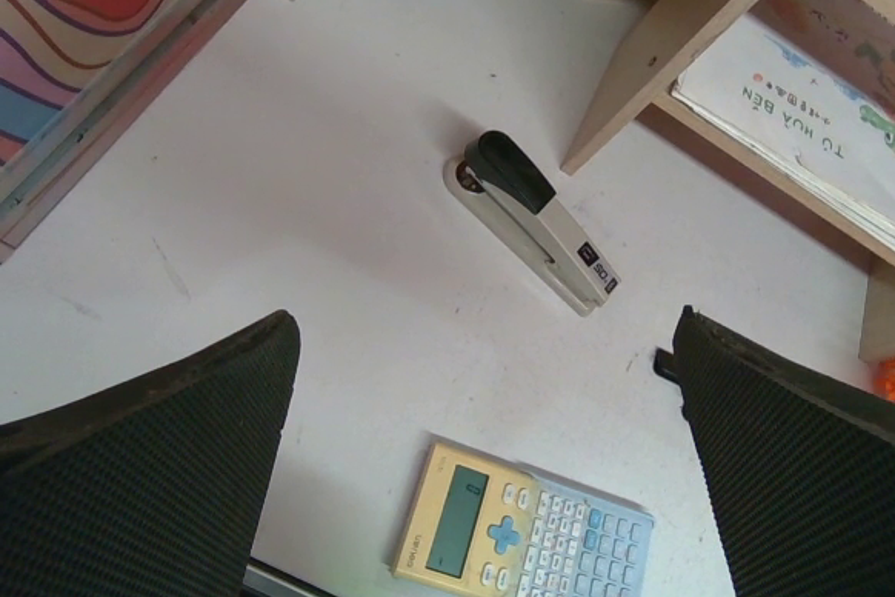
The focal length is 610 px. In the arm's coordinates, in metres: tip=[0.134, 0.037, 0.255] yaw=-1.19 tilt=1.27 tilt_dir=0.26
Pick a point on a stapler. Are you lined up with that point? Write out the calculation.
Stapler: pixel (494, 179)
Going straight down, the gripper lands at: (340, 420)
Error right in the image ≈ 0.081 m
Error up in the image ≈ 0.156 m
Image right, in the arm's axes = (cos(yaw), sin(yaw)) = (cos(-1.19), sin(-1.19)) = (0.372, -0.928)
Image up, in the arm's axes = (-sin(yaw), cos(yaw)) = (0.928, 0.372)
Move = error right × image right + error up × image up = 0.081 × (0.372, -0.928) + 0.156 × (0.928, 0.372) = (0.175, -0.017) m
Goal = tip + move = (0.134, 0.037) + (0.175, -0.017) = (0.309, 0.020) m
Distance to move = √(0.175² + (-0.017)²) = 0.176 m
Lined up (within 0.02 m)? 0.176 ≥ 0.02, so no
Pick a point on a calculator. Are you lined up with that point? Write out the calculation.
Calculator: pixel (517, 540)
Going straight down, the gripper lands at: (340, 420)
Error right in the image ≈ 0.108 m
Error up in the image ≈ -0.068 m
Image right, in the arm's axes = (cos(yaw), sin(yaw)) = (cos(-1.19), sin(-1.19)) = (0.372, -0.928)
Image up, in the arm's axes = (-sin(yaw), cos(yaw)) = (0.928, 0.372)
Move = error right × image right + error up × image up = 0.108 × (0.372, -0.928) + (-0.068) × (0.928, 0.372) = (-0.023, -0.126) m
Goal = tip + move = (0.134, 0.037) + (-0.023, -0.126) = (0.111, -0.089) m
Distance to move = √((-0.023)² + (-0.126)²) = 0.128 m
Lined up (within 0.02 m)? 0.128 ≥ 0.02, so no
